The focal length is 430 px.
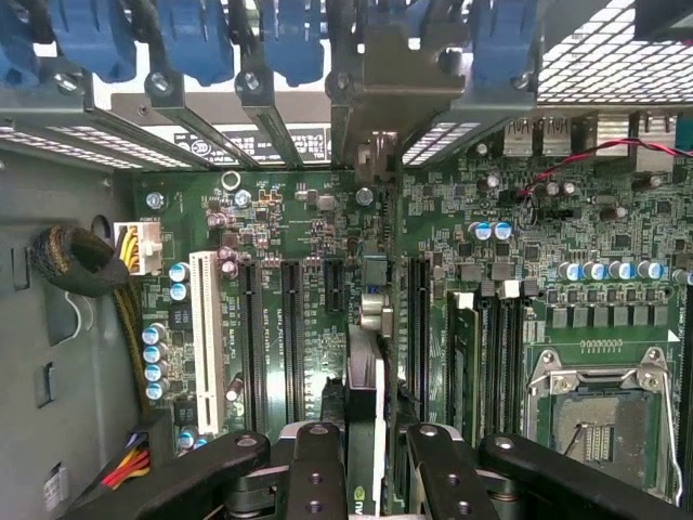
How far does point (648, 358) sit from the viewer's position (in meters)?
0.22

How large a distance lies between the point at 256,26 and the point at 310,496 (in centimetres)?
9.3

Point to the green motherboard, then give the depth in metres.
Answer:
(325, 217), 0.207 metres

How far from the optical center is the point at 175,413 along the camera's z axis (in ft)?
0.69

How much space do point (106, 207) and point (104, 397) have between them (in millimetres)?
84

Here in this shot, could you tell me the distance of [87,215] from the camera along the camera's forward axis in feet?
0.58

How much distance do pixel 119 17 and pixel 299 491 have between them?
9.8 cm

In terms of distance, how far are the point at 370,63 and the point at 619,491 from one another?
0.326ft

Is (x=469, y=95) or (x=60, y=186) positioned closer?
(x=469, y=95)

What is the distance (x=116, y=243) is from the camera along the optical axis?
17.8cm

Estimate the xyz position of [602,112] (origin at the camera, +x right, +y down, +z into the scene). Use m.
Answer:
(0.107, -0.063, 0.175)

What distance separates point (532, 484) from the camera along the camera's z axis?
3.55 inches

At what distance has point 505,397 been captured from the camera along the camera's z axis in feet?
0.71

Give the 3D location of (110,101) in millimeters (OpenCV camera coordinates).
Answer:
(-55, -38, 99)

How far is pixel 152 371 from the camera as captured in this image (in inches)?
7.95

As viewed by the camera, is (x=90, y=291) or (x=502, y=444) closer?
(x=502, y=444)

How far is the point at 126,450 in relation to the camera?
0.601ft

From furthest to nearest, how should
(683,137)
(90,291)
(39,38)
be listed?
(683,137) → (90,291) → (39,38)

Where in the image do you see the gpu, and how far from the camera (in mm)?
[365, 390], 126 mm
